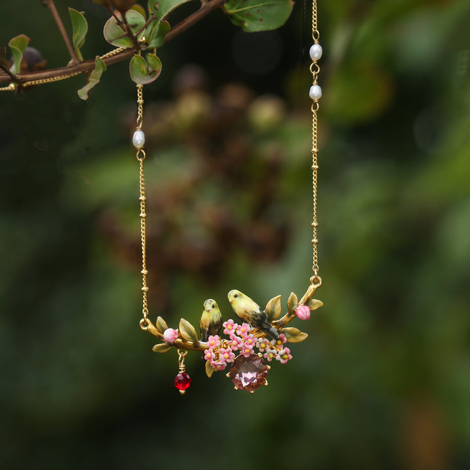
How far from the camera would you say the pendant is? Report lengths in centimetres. Around 23.2 cm.
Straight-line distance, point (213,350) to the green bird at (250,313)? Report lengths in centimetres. Around 1.5 cm.
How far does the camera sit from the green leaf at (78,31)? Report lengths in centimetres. Around 21.7 cm.
